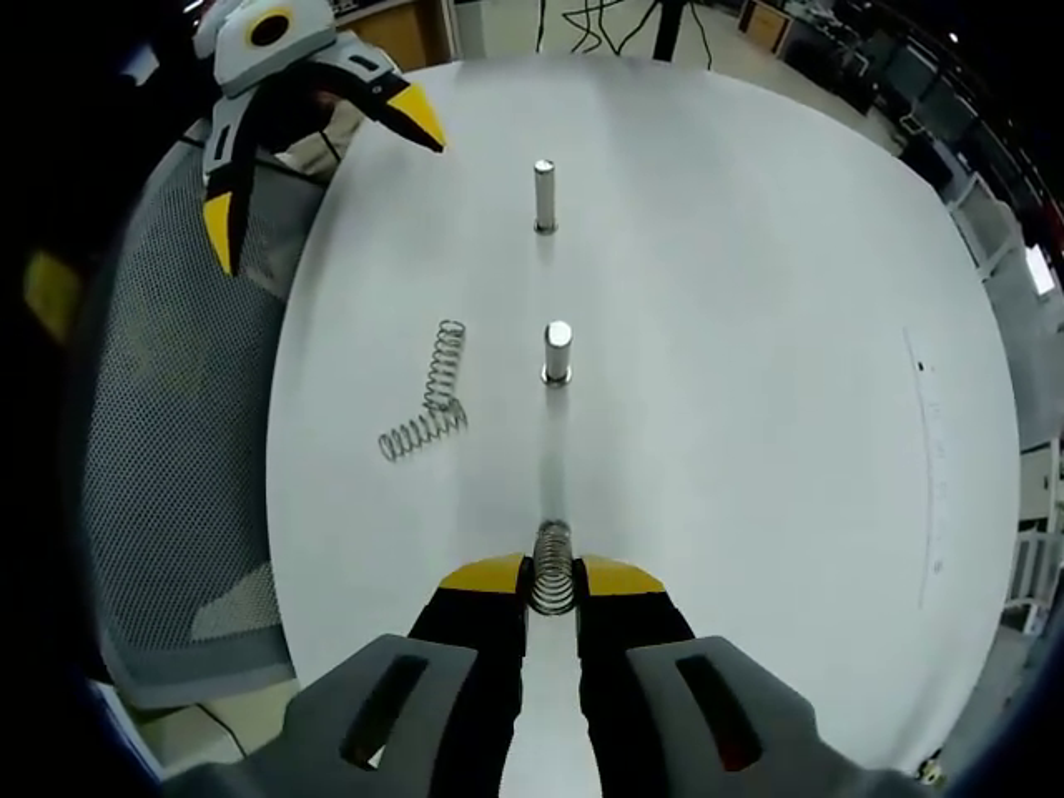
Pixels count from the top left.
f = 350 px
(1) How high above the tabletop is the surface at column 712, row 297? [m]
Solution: Around 0.000 m
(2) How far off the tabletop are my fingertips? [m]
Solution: Around 0.056 m
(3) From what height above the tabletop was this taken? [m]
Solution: Around 0.192 m
